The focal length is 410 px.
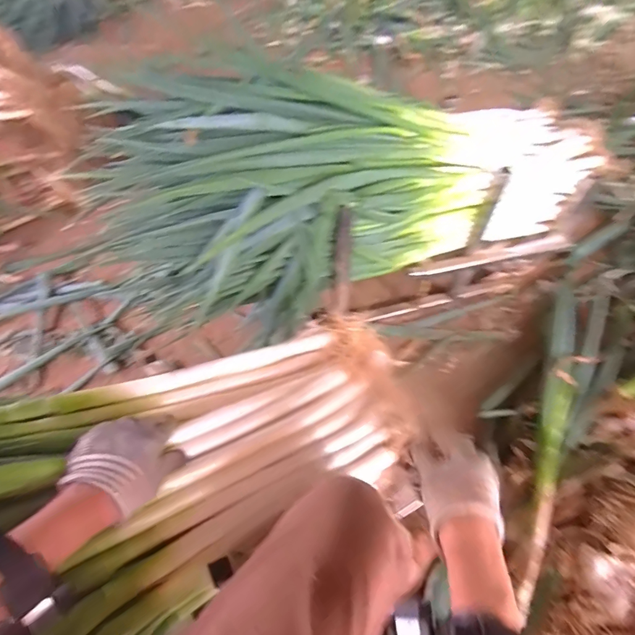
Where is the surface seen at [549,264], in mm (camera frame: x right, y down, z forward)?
(589, -134, 1044)

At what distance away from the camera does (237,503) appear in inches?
19.03

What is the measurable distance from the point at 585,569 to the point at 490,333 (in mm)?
502

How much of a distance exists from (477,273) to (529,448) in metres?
0.446

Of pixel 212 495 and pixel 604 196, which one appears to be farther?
pixel 604 196

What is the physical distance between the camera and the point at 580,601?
62.1 cm

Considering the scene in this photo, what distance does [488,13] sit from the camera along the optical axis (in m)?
1.538

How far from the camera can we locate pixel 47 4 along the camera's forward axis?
1.644 metres

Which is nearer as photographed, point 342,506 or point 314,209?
point 342,506

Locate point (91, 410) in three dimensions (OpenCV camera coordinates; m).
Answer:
(-0.285, 0.117, 0.519)

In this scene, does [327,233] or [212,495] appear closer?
[212,495]

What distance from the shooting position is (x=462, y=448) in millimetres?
395

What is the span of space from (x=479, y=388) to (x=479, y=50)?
1.306 m

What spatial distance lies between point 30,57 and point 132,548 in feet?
6.181

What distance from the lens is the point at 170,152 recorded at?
2.083 feet

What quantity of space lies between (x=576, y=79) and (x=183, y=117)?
1439 mm

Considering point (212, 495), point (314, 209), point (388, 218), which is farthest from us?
point (388, 218)

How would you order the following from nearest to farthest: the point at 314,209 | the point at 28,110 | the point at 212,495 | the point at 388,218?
the point at 212,495 < the point at 314,209 < the point at 388,218 < the point at 28,110

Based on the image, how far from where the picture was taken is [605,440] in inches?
29.10

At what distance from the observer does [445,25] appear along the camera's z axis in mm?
1598

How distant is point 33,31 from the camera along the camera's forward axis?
1725 mm

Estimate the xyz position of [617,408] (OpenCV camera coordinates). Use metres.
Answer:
(0.556, 0.169, 0.762)

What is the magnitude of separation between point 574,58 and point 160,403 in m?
1.733
